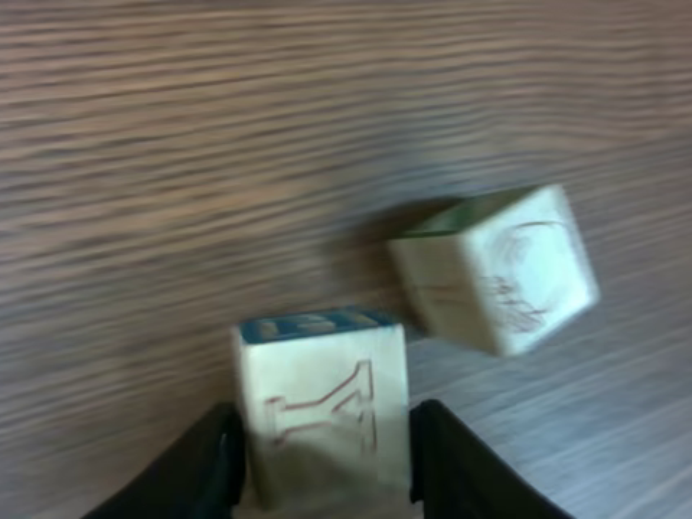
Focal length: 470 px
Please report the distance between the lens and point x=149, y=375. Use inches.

Depth: 3.9 inches.

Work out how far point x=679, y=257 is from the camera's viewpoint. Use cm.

Estimated at 16.8 centimeters.

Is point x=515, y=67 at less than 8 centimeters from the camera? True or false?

false

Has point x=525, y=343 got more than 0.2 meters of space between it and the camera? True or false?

false

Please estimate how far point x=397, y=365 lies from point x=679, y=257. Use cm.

Best guess: 13.6 centimeters.

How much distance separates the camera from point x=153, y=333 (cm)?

Estimated at 10.0 centimeters.

